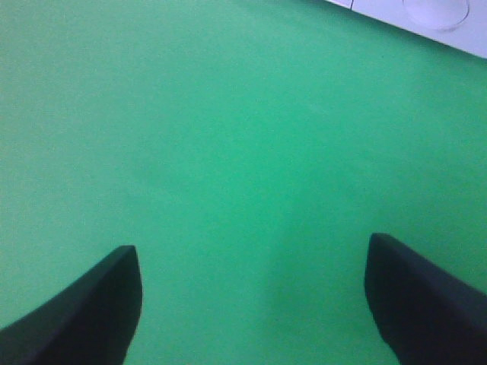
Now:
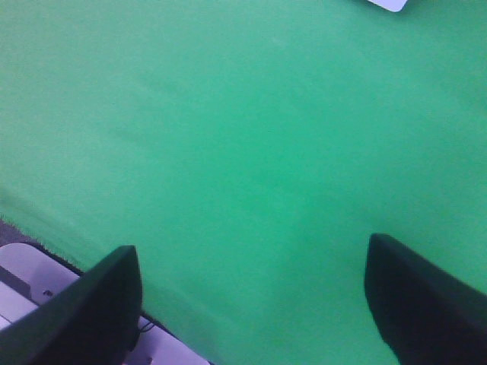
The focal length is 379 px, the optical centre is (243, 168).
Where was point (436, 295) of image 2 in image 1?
on the gripper
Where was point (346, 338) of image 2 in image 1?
out of view
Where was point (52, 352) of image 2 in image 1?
on the gripper
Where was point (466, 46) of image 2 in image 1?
out of view
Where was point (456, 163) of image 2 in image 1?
out of view
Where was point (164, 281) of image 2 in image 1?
out of view
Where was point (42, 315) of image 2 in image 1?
on the gripper
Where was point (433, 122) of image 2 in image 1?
out of view
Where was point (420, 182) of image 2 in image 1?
out of view
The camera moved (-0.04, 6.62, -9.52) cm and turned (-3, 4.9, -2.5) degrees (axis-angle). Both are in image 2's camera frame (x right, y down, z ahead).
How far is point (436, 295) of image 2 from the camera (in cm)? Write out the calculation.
Same point in image 1: it moves with the camera, so can't triangulate
Estimated depth ≈ 8.9 cm
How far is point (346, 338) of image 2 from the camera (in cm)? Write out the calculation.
Same point in image 1: out of view, so can't triangulate
Estimated depth ≈ 31.1 cm
